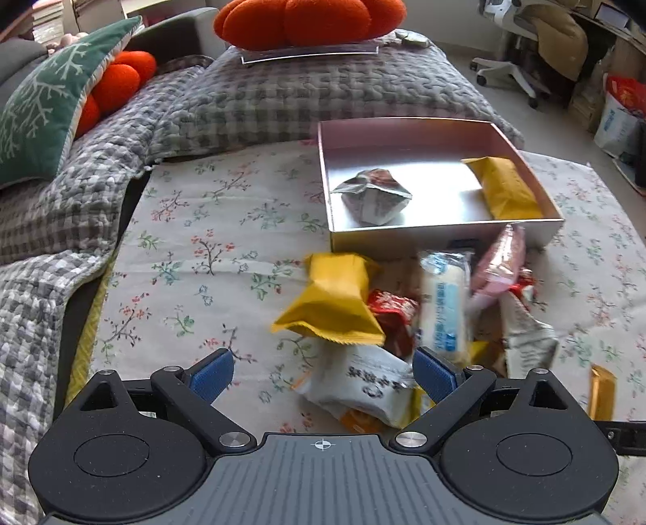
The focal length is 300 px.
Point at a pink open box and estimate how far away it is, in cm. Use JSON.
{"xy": [403, 131], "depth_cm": 35.6}
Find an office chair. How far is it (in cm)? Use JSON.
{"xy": [512, 68], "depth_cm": 119.6}
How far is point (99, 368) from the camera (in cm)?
22.8
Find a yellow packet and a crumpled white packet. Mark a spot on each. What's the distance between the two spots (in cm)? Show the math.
Yellow packet: pixel (506, 187), depth ≈ 26.7 cm
Crumpled white packet: pixel (373, 196), depth ≈ 26.0 cm
Gap across the image ≈ 15.1 cm
Depth gap = 26.7 − 26.0 = 0.7 cm
Distance = √(gap across the image² + depth gap²) = √(15.1² + 0.7²) = 15.1 cm
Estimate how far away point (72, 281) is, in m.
0.234
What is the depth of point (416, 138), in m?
0.362
